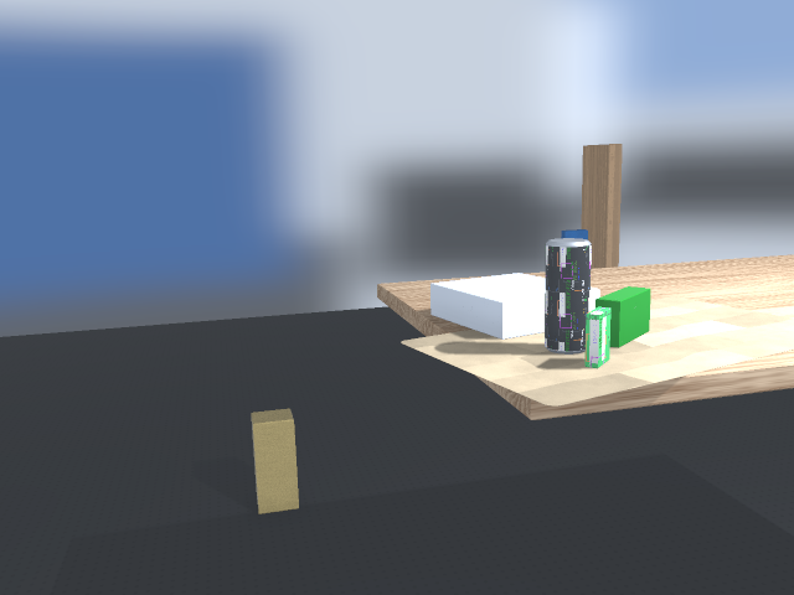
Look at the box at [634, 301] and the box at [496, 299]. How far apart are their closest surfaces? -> 1.8 in
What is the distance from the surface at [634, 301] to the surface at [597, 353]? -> 5.7 in
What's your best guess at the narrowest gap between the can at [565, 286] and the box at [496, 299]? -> 2.2 in
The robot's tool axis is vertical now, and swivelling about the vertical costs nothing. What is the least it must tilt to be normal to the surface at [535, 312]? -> 90°
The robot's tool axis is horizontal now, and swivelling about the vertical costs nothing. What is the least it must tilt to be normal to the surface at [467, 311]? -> 0°
